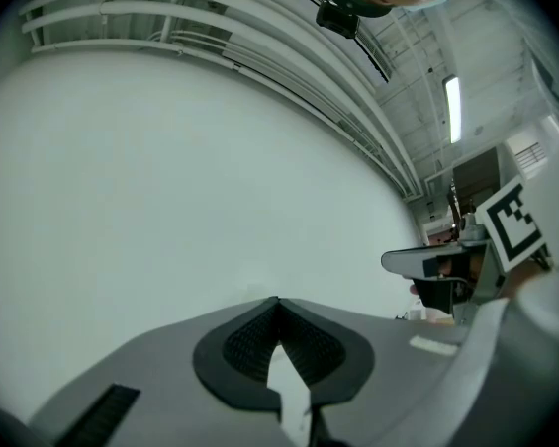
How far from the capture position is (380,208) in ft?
4.739

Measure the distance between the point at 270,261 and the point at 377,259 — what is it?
969 millimetres

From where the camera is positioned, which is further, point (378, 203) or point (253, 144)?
point (378, 203)

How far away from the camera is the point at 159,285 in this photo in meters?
0.306

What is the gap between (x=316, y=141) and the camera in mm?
1060

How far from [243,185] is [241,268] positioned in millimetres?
311

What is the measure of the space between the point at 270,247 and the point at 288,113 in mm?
1050

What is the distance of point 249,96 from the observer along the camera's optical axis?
0.810 meters

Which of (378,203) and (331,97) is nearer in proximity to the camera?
(331,97)

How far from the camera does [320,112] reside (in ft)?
3.937

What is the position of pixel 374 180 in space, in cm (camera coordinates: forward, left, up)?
(164.9, -117.5, 53.1)

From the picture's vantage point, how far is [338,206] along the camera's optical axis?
920mm

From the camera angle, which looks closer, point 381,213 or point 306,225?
point 306,225

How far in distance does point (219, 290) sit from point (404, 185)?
3.328m

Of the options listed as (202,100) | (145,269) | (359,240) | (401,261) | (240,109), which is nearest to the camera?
(401,261)

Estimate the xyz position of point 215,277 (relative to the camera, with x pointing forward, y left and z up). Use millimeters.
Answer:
(398, 186, -158)

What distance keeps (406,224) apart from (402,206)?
41.3cm

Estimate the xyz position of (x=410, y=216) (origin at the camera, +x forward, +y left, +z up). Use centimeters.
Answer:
(266.5, -281.9, 16.4)

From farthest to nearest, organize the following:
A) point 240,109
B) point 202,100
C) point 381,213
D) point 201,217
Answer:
point 381,213, point 240,109, point 202,100, point 201,217

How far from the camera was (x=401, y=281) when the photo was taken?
50.31 inches

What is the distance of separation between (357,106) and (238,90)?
100.4 cm

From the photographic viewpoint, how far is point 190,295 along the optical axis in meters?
0.344

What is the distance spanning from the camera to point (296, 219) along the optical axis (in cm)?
66.0
